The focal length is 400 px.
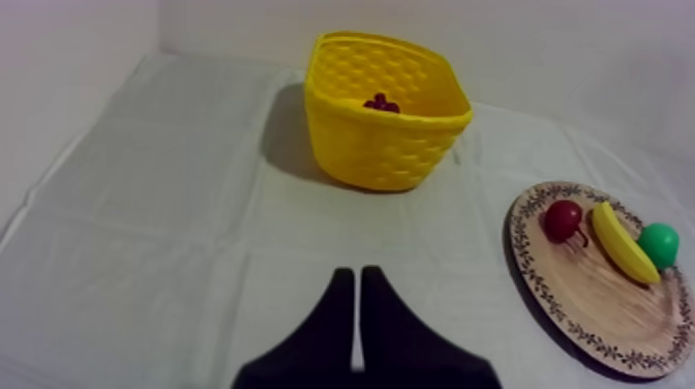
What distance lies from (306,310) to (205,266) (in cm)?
10.5

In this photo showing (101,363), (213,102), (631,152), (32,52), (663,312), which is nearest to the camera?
(101,363)

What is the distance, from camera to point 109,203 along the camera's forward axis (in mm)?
387

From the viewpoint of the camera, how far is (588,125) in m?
0.734

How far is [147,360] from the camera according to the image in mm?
275

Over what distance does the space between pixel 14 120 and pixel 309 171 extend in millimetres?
364

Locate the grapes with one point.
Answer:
[381, 102]

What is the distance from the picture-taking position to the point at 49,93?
0.377m

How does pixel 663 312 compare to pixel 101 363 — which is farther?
pixel 663 312

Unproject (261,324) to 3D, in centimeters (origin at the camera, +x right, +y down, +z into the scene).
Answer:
(-7.3, 10.8, 32.4)

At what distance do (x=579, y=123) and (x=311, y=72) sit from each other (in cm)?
61.1

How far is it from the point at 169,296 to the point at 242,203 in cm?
13.8

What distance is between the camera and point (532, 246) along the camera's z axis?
17.31 inches

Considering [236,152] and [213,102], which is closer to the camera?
[236,152]

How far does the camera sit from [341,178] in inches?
18.37

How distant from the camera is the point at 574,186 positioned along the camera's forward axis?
1.809 ft

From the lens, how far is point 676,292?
417 millimetres

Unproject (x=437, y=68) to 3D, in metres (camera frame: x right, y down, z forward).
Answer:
(0.131, -0.186, 0.549)
